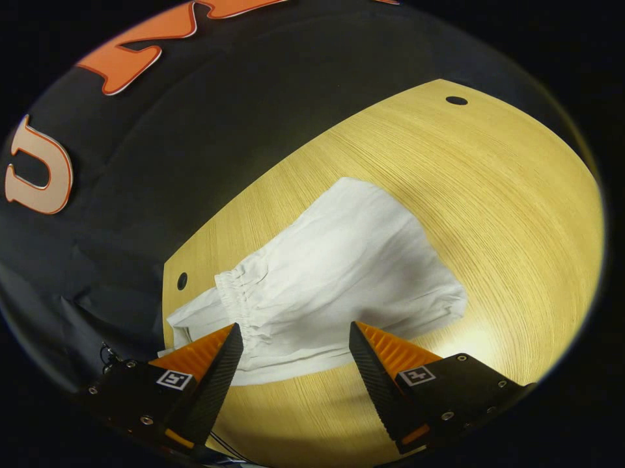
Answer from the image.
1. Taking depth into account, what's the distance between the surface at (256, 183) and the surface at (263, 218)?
About 5.5 inches
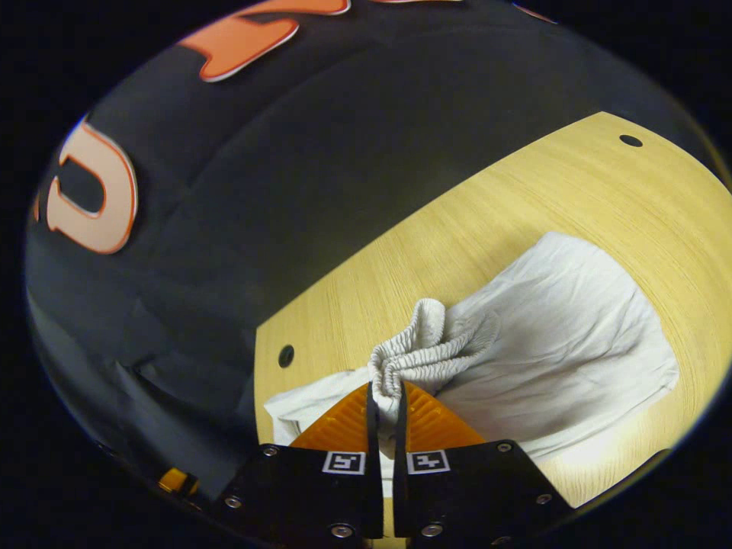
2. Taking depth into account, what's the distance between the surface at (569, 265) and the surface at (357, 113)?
About 14.4 inches
